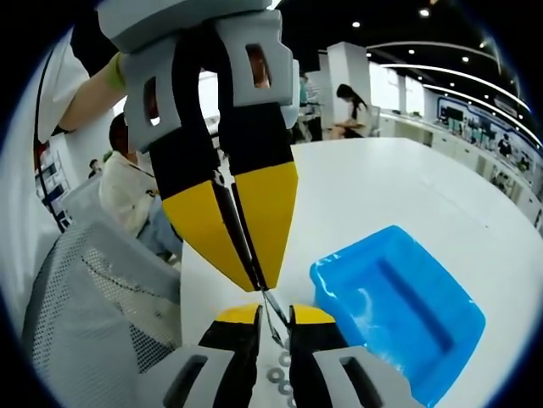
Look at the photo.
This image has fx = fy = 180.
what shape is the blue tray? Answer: roughly rectangular with rounded corners
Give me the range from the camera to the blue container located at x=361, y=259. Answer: 17.1 cm
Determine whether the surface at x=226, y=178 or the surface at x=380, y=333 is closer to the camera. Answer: the surface at x=380, y=333
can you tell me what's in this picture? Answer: two grippers with yellow and black fingers meet over a white table with a blue tray on it, and there are people sitting in the bright room behind.
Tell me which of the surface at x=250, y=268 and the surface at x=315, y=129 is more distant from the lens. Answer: the surface at x=315, y=129
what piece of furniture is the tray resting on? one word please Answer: table
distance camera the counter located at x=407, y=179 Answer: 36.6 cm
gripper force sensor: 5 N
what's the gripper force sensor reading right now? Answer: the gripper force sensor reads 5 N.
